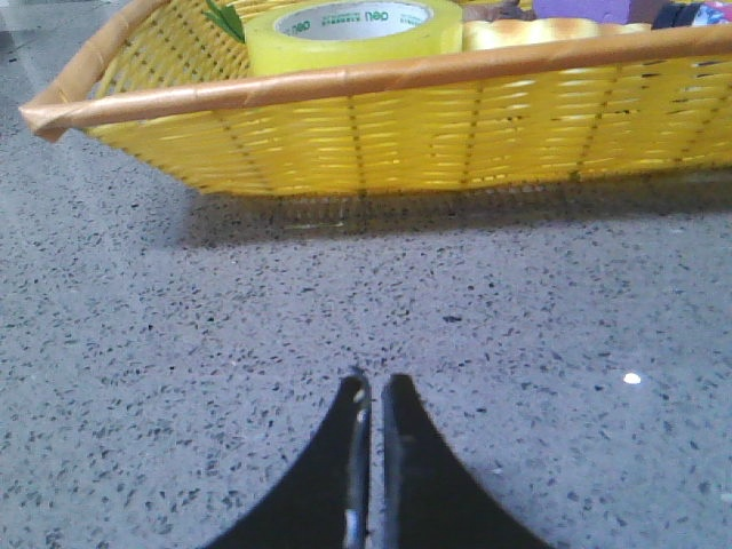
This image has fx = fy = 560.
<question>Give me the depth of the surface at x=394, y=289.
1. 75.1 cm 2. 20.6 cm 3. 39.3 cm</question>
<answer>2</answer>
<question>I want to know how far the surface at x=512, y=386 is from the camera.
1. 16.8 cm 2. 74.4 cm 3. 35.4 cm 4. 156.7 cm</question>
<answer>1</answer>
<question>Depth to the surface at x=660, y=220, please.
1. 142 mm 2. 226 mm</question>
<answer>2</answer>
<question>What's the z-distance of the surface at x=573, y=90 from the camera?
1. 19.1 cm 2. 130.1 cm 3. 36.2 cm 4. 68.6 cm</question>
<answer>1</answer>
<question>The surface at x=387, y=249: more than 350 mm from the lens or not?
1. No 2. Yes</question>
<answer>1</answer>
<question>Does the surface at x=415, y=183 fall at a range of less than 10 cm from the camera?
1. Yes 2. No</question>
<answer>2</answer>
